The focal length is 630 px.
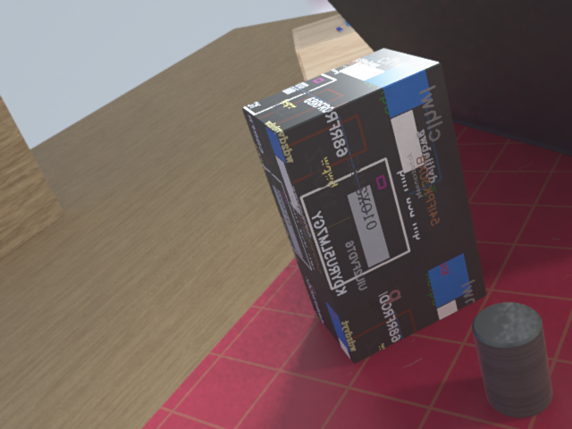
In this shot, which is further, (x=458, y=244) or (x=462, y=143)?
(x=462, y=143)

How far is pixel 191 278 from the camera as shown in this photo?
227.0 cm

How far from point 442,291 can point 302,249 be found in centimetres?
9.5

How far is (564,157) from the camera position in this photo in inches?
21.46

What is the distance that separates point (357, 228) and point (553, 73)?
19.5cm

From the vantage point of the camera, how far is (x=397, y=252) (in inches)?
15.08

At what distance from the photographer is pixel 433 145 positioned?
365 mm

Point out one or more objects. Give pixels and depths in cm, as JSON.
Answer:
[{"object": "cylinder", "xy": [513, 359], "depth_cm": 31.1}]

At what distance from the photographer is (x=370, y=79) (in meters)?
0.359

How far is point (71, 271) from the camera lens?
262.3 centimetres

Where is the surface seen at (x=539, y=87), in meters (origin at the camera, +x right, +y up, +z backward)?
(0.191, 0.096, -0.473)

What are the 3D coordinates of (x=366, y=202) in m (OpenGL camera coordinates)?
(0.047, 0.007, -0.363)

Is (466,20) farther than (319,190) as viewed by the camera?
Yes

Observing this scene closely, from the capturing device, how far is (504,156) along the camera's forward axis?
1.899ft

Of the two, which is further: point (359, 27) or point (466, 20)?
point (359, 27)

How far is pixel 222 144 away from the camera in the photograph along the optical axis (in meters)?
3.407

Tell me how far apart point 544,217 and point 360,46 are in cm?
125.8

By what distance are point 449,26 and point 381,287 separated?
0.224 meters
